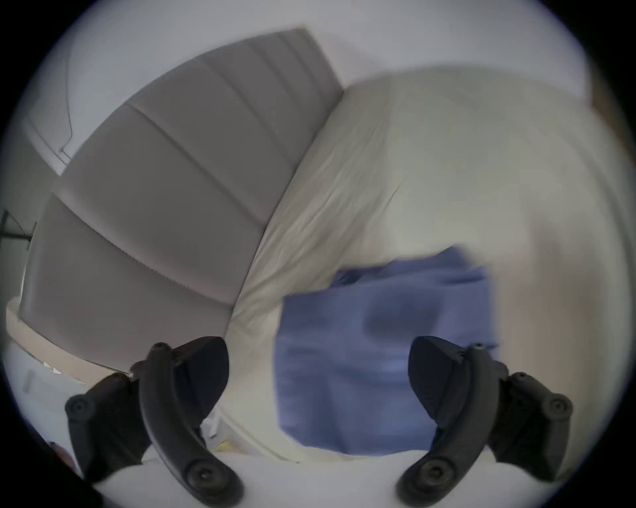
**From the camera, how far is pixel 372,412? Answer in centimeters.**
13.4 cm

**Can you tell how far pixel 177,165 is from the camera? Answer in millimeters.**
195 mm

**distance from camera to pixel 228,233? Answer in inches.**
11.1 in

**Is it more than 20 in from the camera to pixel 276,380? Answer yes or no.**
no

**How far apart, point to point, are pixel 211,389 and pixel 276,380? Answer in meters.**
0.166 m

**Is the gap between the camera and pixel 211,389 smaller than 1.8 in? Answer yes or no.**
no

